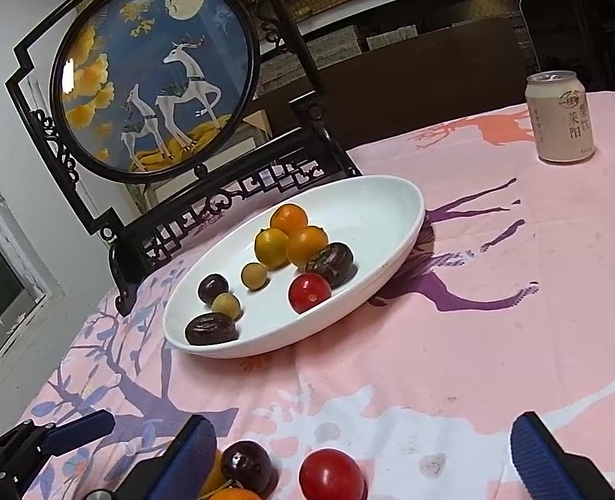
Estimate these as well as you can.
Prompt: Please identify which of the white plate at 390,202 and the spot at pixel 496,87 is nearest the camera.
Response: The white plate at 390,202

